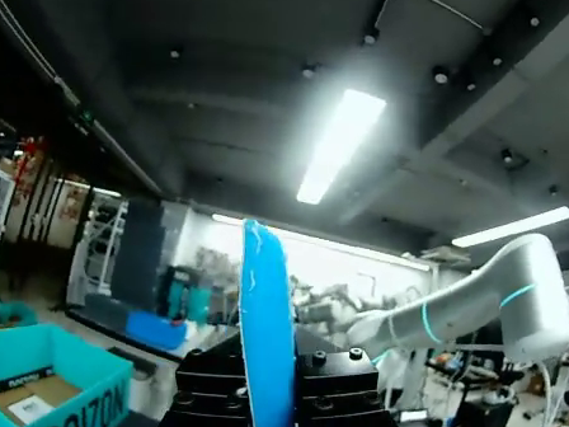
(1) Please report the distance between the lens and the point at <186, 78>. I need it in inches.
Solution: 93.1 inches from the camera.
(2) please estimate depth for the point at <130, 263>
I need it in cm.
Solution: Estimated at 155.3 centimeters.
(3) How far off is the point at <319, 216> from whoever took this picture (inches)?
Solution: 176.3 inches or so.
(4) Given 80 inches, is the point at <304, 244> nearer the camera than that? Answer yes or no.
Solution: No
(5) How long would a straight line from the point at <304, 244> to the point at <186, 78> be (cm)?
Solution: Somewhere around 318.4 centimeters.
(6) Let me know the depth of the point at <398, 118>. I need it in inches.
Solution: 88.9 inches.
